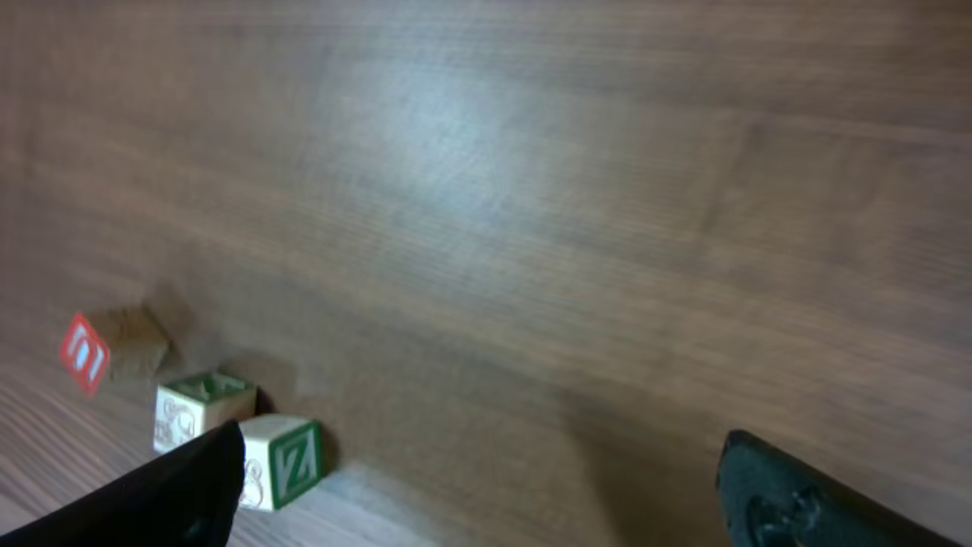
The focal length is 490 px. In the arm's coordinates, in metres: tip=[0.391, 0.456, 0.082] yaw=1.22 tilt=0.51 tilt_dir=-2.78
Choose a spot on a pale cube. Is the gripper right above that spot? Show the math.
Pale cube: at (210, 397)
Where the gripper would land: (568, 358)
Gap right in the image ≈ -0.156 m
Gap up in the image ≈ -0.027 m
Image right, in the arm's axes = (cos(yaw), sin(yaw)) = (cos(1.22), sin(1.22)) = (0.344, 0.939)
Image up, in the arm's axes = (-sin(yaw), cos(yaw)) = (-0.939, 0.344)
Move = gap right × image right + gap up × image up = -0.156 × (0.344, 0.939) + (-0.027) × (-0.939, 0.344) = (-0.028, -0.156) m
Goal = tip + move = (0.391, 0.456) + (-0.028, -0.156) = (0.363, 0.300) m
Length of the move = √((-0.028)² + (-0.156)²) = 0.158 m
Lined up (within 0.02 m)? 0.158 ≥ 0.02, so no
